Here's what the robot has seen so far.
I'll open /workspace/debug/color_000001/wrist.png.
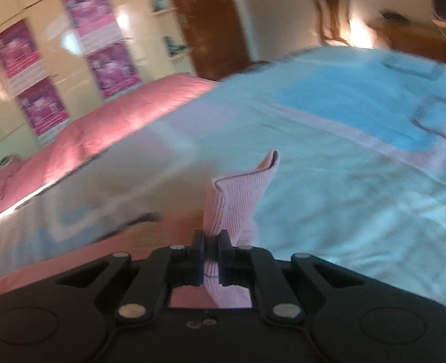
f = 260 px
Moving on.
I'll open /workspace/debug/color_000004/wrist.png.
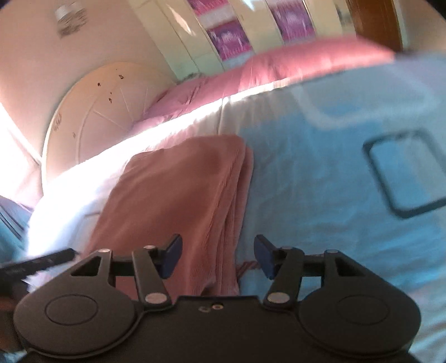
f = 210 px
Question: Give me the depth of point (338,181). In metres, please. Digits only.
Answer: 0.19

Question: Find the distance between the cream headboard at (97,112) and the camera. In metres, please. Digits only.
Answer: 1.21

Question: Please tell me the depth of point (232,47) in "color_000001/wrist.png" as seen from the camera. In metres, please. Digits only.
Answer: 3.07

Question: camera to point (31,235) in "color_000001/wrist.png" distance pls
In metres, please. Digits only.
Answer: 0.29

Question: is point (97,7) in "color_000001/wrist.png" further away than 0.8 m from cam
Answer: yes

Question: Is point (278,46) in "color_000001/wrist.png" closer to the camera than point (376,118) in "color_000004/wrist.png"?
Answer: no

